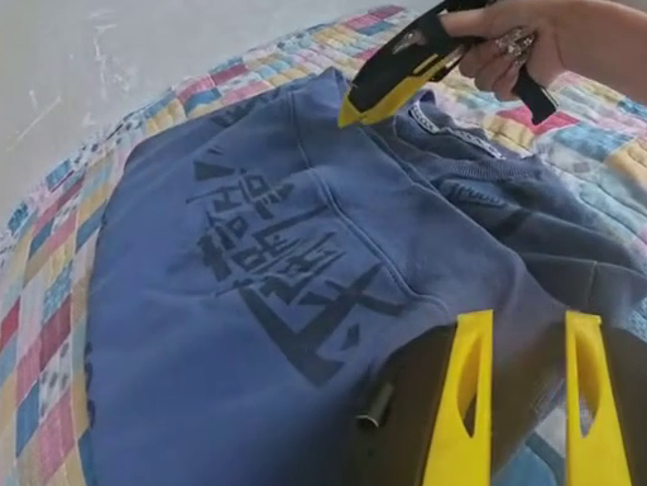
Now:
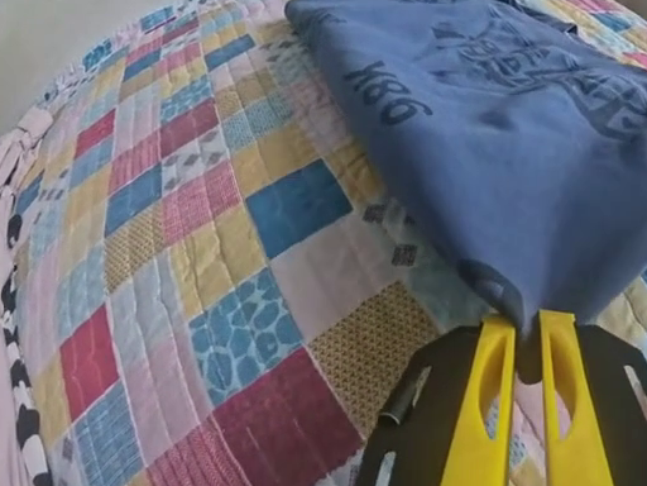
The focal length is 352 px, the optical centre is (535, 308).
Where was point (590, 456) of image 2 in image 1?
moved
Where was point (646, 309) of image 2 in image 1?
out of view
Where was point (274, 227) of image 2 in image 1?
[96, 480]
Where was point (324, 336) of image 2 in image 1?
out of view
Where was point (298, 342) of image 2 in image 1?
out of view
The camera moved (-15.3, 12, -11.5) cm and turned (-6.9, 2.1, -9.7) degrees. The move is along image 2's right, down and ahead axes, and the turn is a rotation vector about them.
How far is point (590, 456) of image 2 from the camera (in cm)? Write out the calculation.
Same point in image 1: it moved, so can't triangulate
Depth ≈ 7.3 cm
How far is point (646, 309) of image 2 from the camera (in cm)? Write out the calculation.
Same point in image 1: out of view, so can't triangulate
Depth ≈ 27.4 cm
